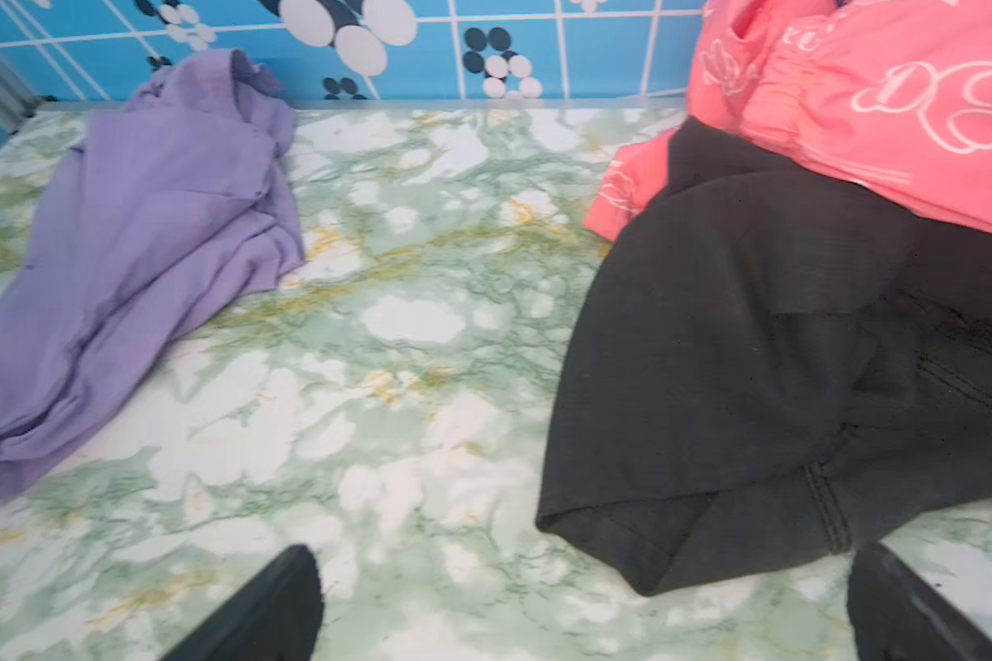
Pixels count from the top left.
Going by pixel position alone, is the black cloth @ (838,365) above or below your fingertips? Above.
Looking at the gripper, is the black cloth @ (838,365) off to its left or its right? right
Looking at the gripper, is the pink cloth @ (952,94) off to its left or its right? right
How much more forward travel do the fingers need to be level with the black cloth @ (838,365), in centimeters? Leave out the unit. 17.3
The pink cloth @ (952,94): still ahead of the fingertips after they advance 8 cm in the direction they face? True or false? True.
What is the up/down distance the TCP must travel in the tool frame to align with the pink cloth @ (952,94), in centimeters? 4.0 up
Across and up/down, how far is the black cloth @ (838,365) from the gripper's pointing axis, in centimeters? 14.1 right; 9.0 down
